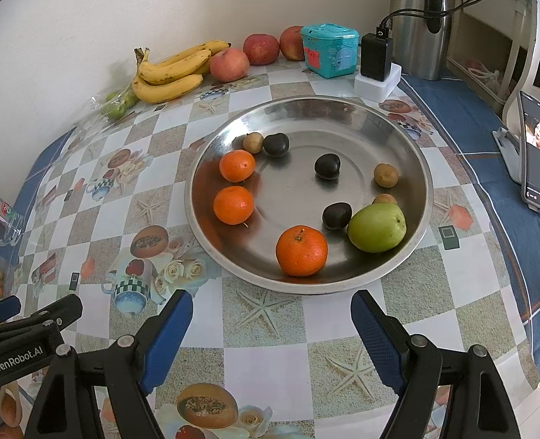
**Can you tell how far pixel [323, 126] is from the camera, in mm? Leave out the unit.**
273

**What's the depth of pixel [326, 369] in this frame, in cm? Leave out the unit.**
14.8

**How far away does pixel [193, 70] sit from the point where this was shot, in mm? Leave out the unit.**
378

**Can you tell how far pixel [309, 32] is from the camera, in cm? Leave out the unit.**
29.5

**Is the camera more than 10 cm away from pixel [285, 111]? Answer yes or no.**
Yes

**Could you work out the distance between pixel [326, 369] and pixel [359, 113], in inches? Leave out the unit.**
10.5

